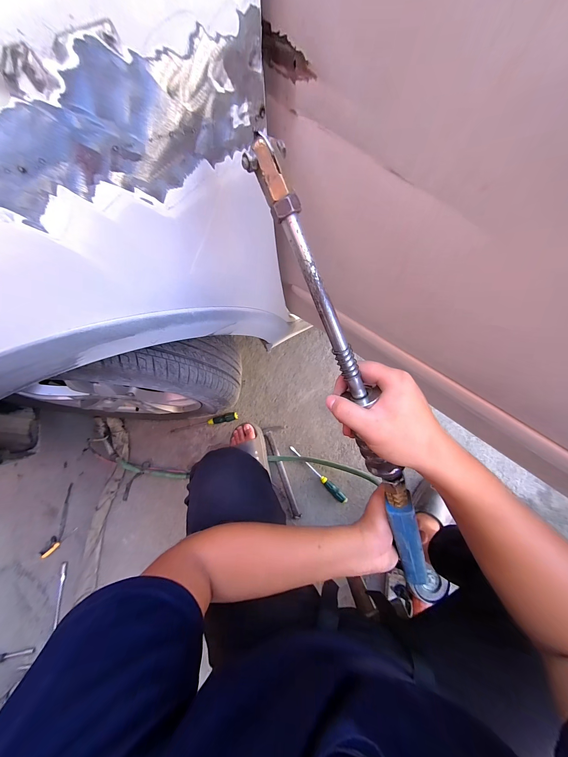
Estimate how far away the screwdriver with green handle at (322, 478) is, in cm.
89.7
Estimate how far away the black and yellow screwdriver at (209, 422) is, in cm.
93.7
